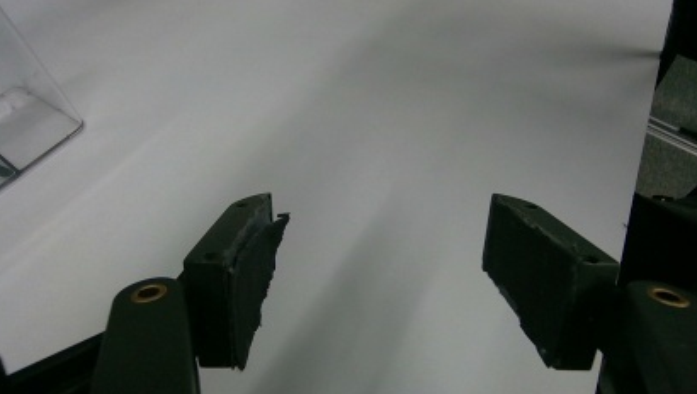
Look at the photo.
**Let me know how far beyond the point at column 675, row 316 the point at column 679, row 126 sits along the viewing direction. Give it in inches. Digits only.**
48.9

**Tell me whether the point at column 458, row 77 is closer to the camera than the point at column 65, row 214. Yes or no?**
No.

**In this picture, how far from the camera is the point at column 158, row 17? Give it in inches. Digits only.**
10.5

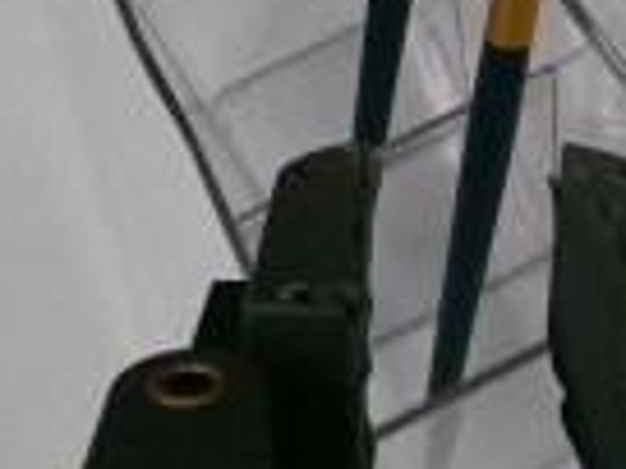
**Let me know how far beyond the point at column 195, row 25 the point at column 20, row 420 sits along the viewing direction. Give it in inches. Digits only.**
2.4

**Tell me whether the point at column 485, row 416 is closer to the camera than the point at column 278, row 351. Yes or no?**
No.

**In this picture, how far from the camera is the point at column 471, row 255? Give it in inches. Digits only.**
6.6

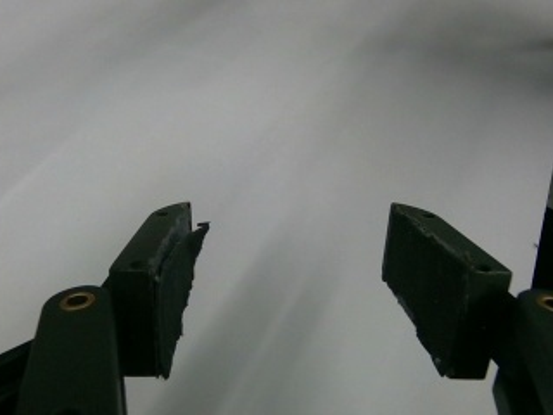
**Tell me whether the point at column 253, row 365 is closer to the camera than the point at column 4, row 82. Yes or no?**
Yes.

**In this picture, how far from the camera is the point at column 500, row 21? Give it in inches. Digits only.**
13.2

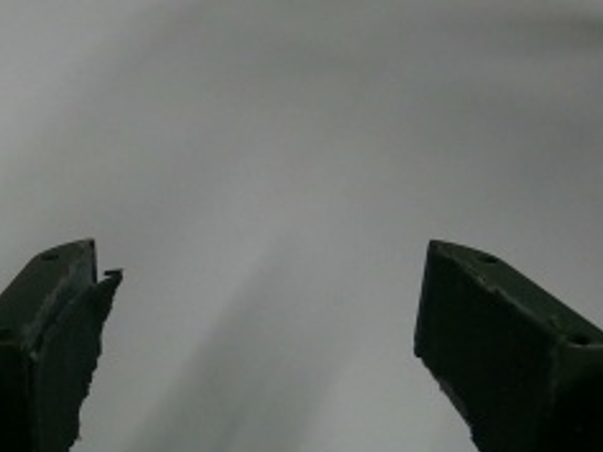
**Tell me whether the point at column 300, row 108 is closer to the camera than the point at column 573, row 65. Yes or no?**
Yes.

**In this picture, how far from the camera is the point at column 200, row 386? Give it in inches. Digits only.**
6.7

